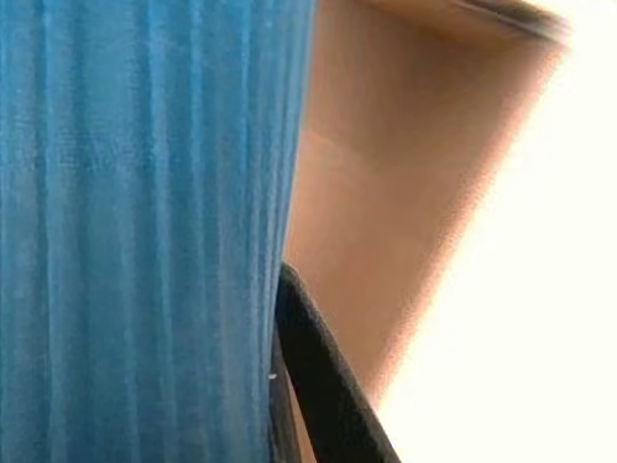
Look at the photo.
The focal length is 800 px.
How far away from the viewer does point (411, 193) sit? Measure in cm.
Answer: 29.6 centimetres.
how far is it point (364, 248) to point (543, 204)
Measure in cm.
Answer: 6.5 centimetres.
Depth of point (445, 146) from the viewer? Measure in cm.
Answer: 29.2 centimetres.
